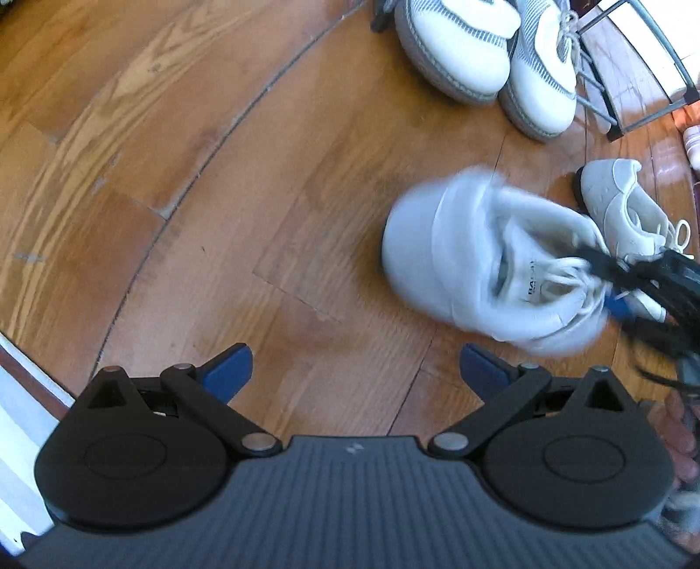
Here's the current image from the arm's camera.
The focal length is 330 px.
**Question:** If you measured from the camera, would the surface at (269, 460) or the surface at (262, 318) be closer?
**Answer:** surface at (269, 460)

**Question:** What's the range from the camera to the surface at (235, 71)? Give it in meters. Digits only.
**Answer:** 0.216

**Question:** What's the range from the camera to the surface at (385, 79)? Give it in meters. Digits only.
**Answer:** 0.254

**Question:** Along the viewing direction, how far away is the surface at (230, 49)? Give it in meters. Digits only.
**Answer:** 0.216

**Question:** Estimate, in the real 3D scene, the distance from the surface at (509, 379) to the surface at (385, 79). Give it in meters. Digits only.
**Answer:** 0.270

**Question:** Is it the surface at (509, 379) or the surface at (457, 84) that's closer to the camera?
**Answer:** surface at (509, 379)

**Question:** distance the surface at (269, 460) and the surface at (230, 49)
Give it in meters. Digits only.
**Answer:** 0.301

